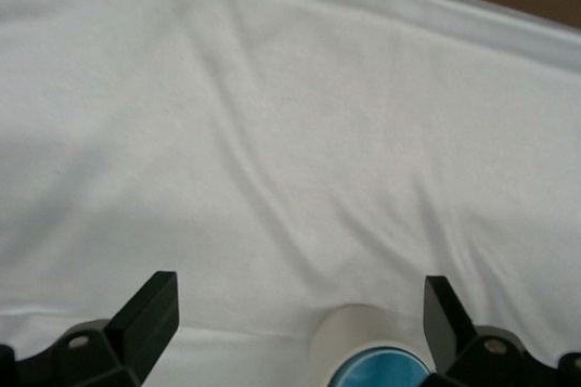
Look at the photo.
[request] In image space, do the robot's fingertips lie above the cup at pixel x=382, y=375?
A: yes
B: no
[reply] A
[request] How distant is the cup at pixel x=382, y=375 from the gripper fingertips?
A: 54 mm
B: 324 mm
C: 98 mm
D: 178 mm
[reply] D
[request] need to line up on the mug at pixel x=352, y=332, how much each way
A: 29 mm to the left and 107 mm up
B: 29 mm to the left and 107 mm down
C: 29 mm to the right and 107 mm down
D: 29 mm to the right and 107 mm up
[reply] C
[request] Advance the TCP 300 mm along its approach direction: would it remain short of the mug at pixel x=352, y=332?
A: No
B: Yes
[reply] A
